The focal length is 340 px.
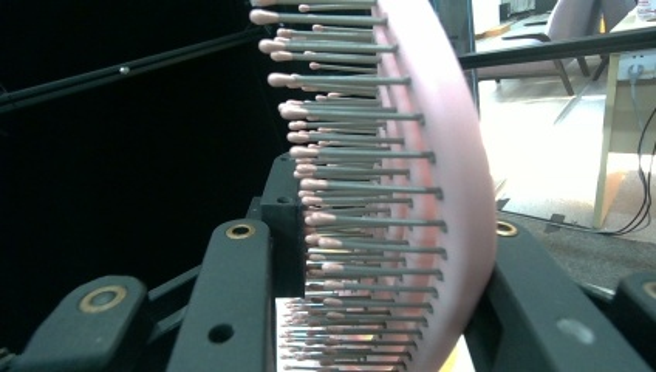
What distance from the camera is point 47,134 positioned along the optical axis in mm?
904

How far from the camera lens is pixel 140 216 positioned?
1.079 metres

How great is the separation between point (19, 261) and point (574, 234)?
1938 millimetres

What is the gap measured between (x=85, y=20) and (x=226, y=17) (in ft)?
1.353

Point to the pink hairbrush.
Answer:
(432, 179)

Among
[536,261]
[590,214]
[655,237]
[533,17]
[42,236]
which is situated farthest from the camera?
[533,17]

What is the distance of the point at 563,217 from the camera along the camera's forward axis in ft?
4.876

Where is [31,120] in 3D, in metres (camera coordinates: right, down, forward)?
(-0.778, -0.172, 0.877)

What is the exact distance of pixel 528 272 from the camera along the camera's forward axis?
0.203ft

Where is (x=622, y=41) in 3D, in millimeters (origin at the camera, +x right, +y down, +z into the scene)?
(685, -335, 776)

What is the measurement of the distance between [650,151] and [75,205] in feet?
5.973

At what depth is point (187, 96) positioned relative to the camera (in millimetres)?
1113

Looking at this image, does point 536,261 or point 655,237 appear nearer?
point 536,261

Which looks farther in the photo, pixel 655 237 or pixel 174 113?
pixel 655 237

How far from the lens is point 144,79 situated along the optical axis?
1017mm

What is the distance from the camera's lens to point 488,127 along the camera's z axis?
8.512ft

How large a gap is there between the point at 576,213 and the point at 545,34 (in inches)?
75.83

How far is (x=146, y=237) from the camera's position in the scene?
1.100 m
